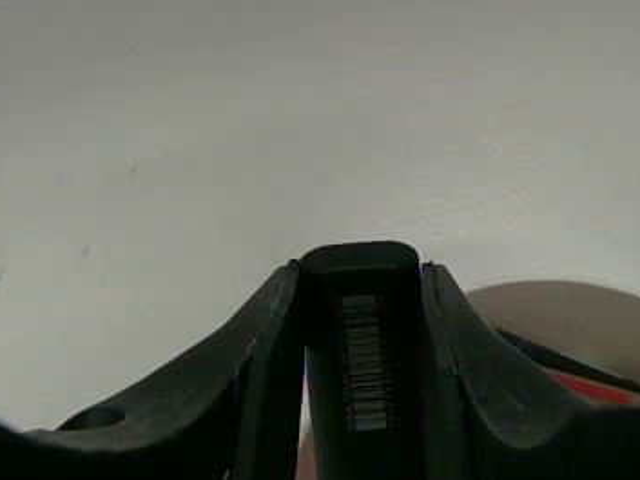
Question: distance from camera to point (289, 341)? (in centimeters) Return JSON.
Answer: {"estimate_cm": 11.2}

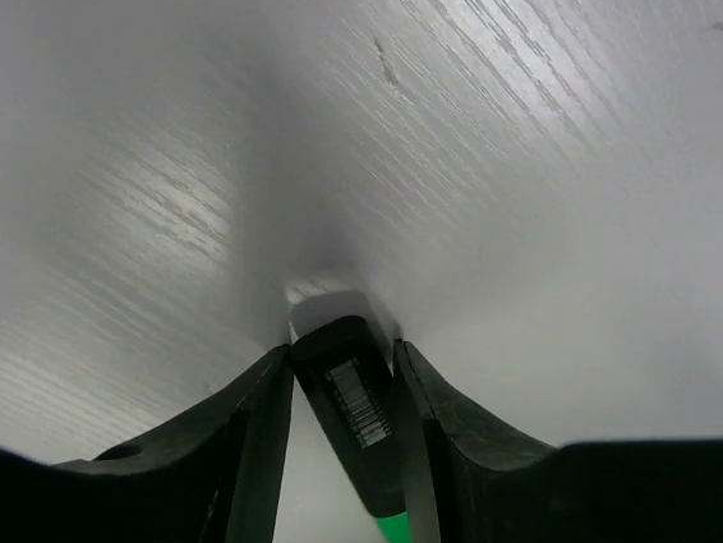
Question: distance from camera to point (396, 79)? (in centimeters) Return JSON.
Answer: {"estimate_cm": 11.3}

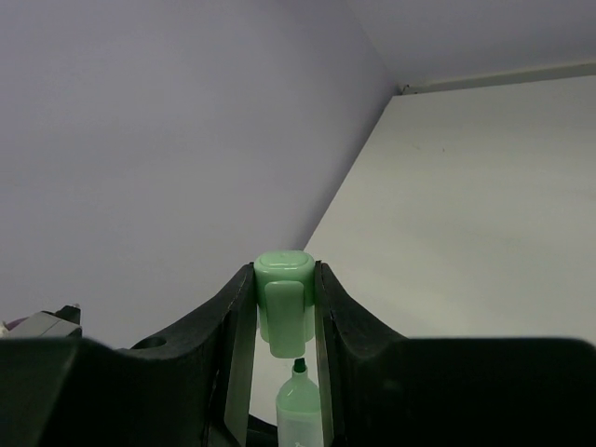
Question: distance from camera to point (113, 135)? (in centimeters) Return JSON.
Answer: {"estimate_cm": 49.0}

